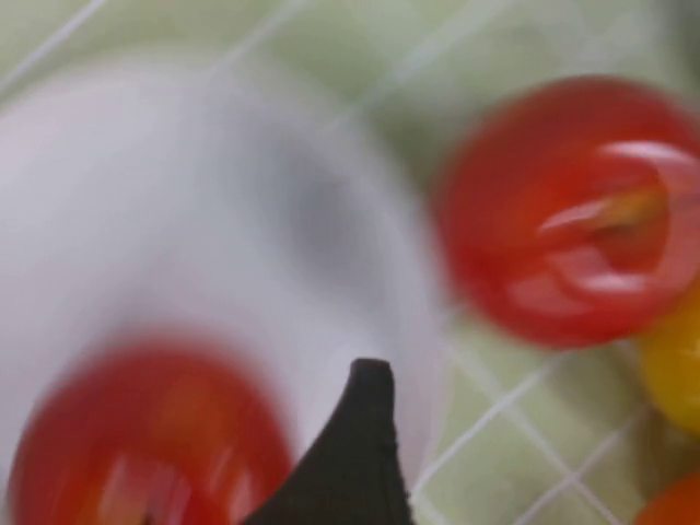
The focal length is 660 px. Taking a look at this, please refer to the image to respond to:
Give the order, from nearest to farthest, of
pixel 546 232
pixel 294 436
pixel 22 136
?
pixel 546 232
pixel 22 136
pixel 294 436

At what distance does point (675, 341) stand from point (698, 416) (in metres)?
0.028

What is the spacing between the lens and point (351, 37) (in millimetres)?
232

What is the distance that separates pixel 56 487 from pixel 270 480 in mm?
59

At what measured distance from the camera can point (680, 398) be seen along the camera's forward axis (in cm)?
21.5

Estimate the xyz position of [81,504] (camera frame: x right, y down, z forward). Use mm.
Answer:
(-70, 62, 177)

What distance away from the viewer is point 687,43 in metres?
0.238

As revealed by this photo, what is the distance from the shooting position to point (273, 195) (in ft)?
0.761

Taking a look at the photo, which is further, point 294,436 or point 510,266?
point 294,436

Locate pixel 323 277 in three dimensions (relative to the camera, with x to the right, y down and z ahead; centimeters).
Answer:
(-0.8, 0.2, 23.6)

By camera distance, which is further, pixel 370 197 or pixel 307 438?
pixel 307 438

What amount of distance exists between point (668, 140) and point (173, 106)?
6.06 inches

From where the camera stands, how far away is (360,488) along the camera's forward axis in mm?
71

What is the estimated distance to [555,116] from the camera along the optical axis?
0.577ft

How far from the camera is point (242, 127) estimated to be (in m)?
0.230

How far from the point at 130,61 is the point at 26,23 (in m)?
0.037

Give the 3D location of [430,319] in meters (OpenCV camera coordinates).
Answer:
(0.029, 0.016, 0.222)

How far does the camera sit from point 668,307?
18.4cm

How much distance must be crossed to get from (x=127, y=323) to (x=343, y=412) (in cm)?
16.6

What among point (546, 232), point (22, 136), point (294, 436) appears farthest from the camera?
point (294, 436)

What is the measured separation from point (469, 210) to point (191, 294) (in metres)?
0.108

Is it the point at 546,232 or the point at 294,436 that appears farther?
the point at 294,436

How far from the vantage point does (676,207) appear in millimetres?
174
